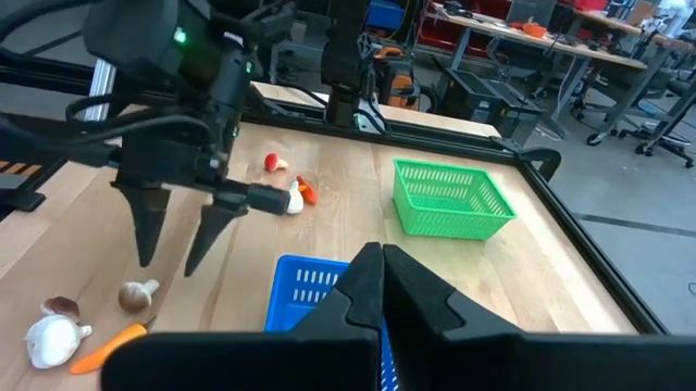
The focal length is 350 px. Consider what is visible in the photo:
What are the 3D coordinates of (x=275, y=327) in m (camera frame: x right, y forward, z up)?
(-0.061, 0.293, -0.107)

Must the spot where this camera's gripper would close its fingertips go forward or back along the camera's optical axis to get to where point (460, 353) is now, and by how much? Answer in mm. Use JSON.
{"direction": "back", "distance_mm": 58}

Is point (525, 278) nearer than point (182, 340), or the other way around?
point (182, 340)

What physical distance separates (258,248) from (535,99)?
3878 millimetres

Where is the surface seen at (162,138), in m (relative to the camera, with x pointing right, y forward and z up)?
(-0.132, 0.249, 0.042)

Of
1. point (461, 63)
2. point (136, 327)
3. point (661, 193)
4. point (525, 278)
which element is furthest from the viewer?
point (461, 63)

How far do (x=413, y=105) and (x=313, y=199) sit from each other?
6.041 ft

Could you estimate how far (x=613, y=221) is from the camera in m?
2.263

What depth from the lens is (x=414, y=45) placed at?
3.493 meters

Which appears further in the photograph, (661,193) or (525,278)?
(661,193)

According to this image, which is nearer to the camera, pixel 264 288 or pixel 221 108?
pixel 221 108

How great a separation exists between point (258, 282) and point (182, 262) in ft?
0.270

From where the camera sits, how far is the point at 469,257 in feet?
1.527

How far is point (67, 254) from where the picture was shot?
344 mm

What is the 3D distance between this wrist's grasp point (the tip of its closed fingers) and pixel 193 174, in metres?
0.211

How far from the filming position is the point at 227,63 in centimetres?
29.5

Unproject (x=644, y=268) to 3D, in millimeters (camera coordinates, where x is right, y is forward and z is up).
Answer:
(1630, 1942, -390)

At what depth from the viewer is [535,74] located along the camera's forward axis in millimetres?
3366

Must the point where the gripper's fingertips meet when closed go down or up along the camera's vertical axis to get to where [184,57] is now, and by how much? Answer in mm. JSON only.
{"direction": "up", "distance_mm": 119}

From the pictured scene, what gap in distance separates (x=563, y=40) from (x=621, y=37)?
703 millimetres

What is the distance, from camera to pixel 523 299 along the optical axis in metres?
0.428

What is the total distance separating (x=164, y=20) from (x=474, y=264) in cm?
41.6

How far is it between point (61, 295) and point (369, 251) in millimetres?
345

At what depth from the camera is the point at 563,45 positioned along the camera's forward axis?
9.377 feet

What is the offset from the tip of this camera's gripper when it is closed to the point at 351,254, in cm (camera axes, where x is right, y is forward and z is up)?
(-0.8, 31.7, -4.9)

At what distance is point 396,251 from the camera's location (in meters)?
0.099

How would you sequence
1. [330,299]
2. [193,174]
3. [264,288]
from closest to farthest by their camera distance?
[330,299]
[193,174]
[264,288]
